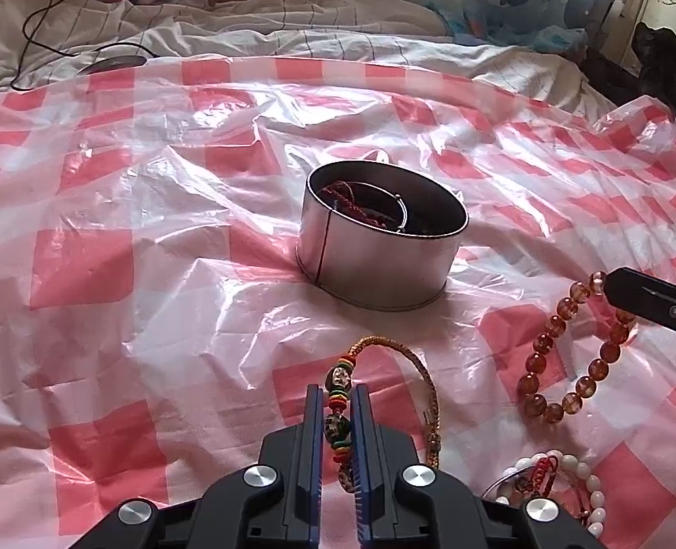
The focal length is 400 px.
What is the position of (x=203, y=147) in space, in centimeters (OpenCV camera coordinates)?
(-10.1, -9.7, 28.4)

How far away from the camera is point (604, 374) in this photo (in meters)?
0.17

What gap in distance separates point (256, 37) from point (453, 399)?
0.63 meters

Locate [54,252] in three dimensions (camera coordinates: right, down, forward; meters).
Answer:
(-0.146, -0.014, 0.173)

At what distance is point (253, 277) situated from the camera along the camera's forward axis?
21.4 centimetres

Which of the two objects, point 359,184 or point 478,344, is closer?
point 478,344

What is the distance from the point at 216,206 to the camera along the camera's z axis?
24.3 cm

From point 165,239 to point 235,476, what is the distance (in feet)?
0.53

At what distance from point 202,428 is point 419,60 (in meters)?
0.67

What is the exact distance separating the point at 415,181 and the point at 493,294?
0.09 m

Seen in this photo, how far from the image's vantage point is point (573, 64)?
0.87m

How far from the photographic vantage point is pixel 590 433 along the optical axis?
182 mm

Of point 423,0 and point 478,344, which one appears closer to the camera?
point 478,344

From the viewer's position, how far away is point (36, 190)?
0.703 feet

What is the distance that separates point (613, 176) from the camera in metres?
0.49

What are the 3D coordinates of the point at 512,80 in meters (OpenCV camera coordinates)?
(0.353, -0.396, 0.698)

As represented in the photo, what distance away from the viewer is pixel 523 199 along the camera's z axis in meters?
0.34

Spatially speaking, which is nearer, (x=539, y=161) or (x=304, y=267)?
(x=304, y=267)

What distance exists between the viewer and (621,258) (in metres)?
0.30

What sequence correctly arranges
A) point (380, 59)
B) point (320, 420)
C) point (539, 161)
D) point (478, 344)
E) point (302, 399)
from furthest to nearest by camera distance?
point (380, 59)
point (539, 161)
point (478, 344)
point (302, 399)
point (320, 420)

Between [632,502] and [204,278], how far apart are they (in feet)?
0.84

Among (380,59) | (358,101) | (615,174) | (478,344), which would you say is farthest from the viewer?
(380,59)

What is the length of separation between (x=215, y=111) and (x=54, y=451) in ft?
1.00
